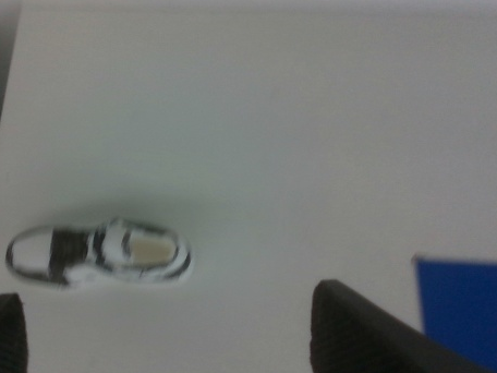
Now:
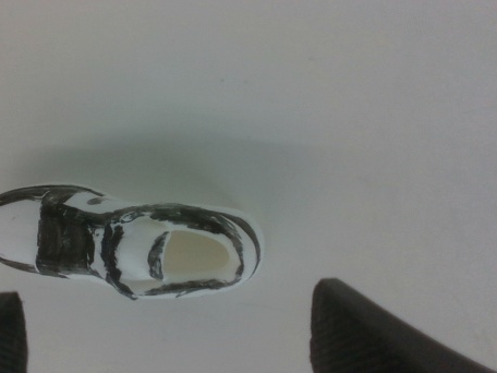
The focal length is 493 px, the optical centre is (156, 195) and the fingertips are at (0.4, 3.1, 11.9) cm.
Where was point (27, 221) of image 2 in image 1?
[42, 245]
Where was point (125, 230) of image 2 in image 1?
[107, 232]
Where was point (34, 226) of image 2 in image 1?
[47, 246]
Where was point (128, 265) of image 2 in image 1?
[109, 251]
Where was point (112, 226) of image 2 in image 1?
[99, 230]
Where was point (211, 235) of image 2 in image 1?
[159, 237]
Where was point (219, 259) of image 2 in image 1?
[164, 252]
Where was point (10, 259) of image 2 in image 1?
[29, 269]
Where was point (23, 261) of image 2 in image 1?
[39, 268]
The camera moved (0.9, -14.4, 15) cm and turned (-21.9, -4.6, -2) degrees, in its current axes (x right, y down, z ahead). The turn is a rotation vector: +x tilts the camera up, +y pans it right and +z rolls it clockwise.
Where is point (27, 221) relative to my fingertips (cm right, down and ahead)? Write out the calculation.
Match in image 1: (42, 245)
Lens distortion: small
Corrected for the turn = (42, 245) rotated by (21.9, 4.6, 2) degrees = (82, 50)
Parallax in y = 50 - 221 = -171 px
Pixels from centre = 50 - 195 = -145 px
Depth = (focal length * move down - pixels from centre * move ahead) / parallax = (493 * (-14.4) - (-145) * 15) / (-171) = (-7099.2 - (-2175)) / (-171) = -4924.2 / (-171) = 28.8 cm
Right of the camera = (x - centre x) * depth / focal length = (27 - 156) * 28.8 / 493 = -7.5 cm
Down from the camera = (y - centre y) * depth / focal length = (221 - 195) * 28.8 / 493 = 1.5 cm
From the fingertips = (right, down, depth) - fingertips = (-7.5, 1.5, 28.8) - (0.4, 3.1, 11.9) = (-7.9, -1.6, 16.9) cm
If I closed now, would that point be between the fingertips? no
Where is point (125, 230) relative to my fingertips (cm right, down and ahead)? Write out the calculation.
Match in image 1: (107, 232)
Lens distortion: small
Corrected for the turn = (107, 232) rotated by (21.9, 4.6, 2) degrees = (148, 38)
Parallax in y = 38 - 230 = -192 px
Pixels from centre = 38 - 195 = -157 px
Depth = (focal length * move down - pixels from centre * move ahead) / parallax = (493 * (-14.4) - (-157) * 15) / (-192) = (-7099.2 - (-2355)) / (-192) = -4744.2 / (-192) = 24.7 cm
Right of the camera = (x - centre x) * depth / focal length = (125 - 156) * 24.7 / 493 = -1.6 cm
Down from the camera = (y - centre y) * depth / focal length = (230 - 195) * 24.7 / 493 = 1.8 cm
From the fingertips = (right, down, depth) - fingertips = (-1.6, 1.8, 24.7) - (0.4, 3.1, 11.9) = (-2.0, -1.3, 12.8) cm
If I closed now, would that point be between the fingertips? no
